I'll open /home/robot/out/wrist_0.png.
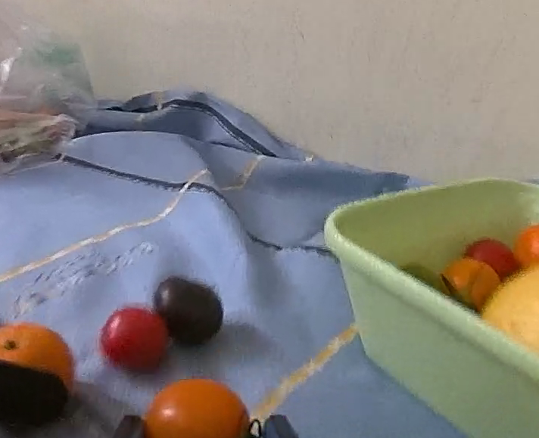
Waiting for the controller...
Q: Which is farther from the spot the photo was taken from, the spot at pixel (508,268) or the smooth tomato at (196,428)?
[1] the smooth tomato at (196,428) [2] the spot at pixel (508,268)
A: [2]
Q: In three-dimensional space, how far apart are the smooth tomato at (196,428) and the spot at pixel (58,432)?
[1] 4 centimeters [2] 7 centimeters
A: [2]
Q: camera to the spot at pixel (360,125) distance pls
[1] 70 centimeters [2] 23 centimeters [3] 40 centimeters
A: [3]
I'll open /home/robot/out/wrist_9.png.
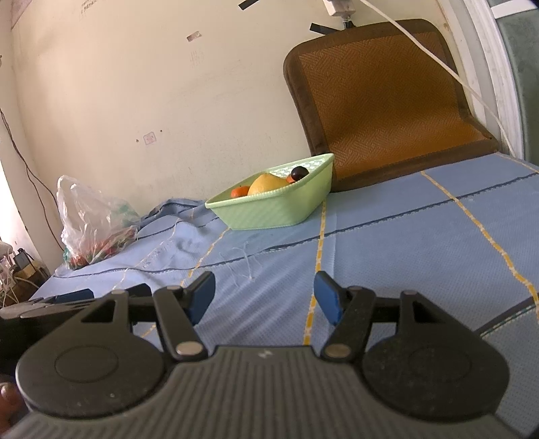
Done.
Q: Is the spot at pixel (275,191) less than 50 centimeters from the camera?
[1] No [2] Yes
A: [2]
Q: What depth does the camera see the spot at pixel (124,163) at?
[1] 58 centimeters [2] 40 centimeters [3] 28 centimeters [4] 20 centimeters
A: [1]
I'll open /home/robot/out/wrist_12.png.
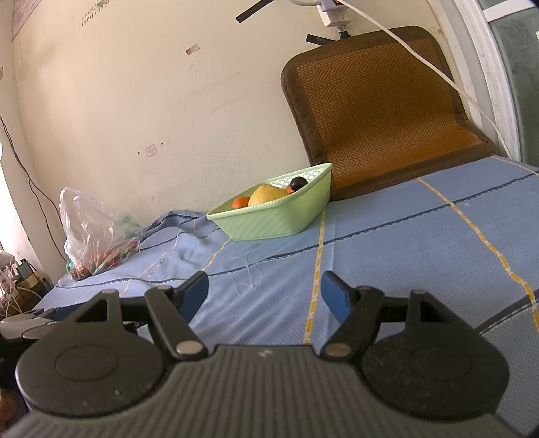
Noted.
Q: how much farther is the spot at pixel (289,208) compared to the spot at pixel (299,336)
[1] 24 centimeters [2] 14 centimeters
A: [2]
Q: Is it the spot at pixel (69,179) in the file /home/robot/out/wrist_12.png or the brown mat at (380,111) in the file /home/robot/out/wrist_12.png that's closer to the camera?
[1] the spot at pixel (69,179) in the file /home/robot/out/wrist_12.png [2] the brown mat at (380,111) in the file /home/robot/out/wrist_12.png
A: [2]
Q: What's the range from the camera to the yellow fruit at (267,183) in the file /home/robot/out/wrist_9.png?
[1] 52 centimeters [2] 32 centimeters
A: [2]
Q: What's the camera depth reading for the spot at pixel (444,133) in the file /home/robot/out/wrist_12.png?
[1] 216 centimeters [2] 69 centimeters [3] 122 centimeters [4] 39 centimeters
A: [4]
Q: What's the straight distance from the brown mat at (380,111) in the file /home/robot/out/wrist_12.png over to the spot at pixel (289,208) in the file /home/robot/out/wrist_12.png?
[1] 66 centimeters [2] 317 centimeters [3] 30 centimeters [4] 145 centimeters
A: [3]
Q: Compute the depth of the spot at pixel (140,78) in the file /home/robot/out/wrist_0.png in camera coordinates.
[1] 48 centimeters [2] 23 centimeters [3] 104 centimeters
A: [1]
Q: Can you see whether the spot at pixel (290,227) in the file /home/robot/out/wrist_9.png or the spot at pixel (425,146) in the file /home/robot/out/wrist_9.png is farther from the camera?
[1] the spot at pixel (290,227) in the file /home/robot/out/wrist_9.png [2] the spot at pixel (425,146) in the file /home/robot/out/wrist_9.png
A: [2]
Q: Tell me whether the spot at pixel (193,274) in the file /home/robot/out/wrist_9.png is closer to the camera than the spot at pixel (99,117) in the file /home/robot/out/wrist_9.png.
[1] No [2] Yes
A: [2]
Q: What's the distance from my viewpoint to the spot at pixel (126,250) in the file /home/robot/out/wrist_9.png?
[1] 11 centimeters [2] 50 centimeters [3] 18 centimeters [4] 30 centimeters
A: [2]
